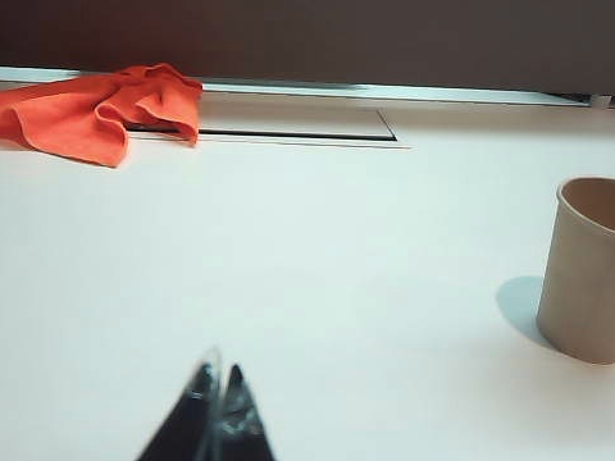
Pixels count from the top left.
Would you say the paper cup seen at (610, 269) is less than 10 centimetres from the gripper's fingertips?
No.
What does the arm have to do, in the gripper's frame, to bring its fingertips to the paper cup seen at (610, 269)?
18.6 centimetres right / 12.4 centimetres down / 17.9 centimetres forward.
